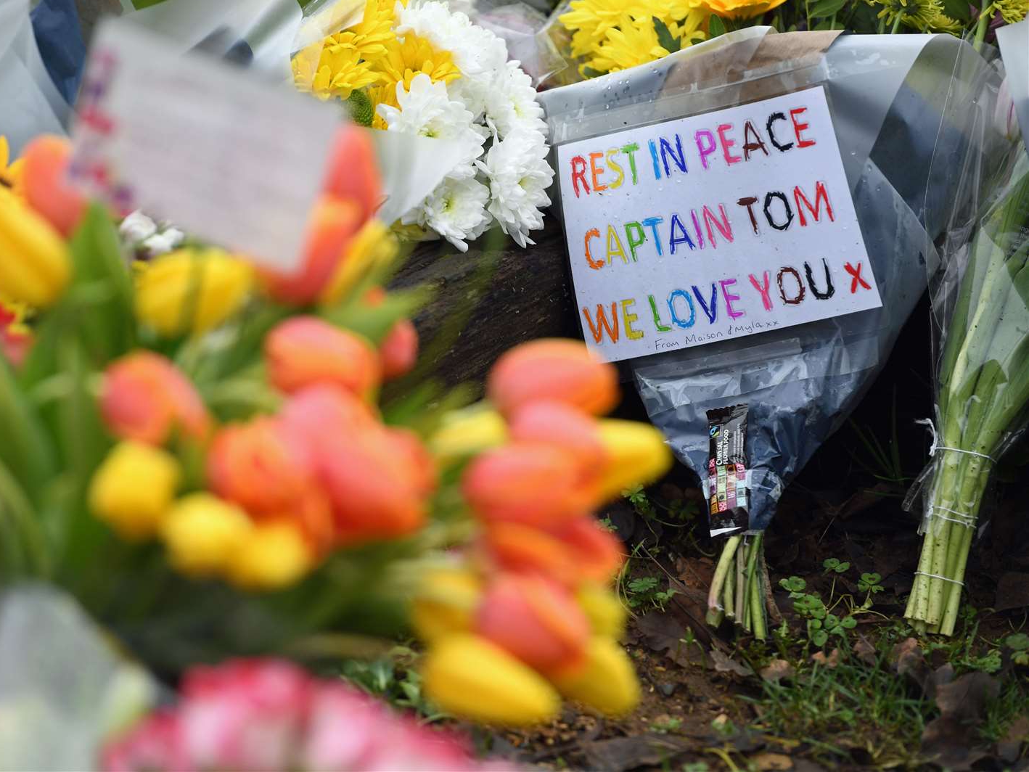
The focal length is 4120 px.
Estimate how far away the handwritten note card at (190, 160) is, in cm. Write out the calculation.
Endpoints: (79, 95), (320, 193)
Physical span ≈ 13.1 cm
Apparent span = √((320 − 79)² + (193 − 95)²) = 260 px
Depth = focal length × physical span / apparent span = 4120 × 13.1 / 260 = 207.6 cm
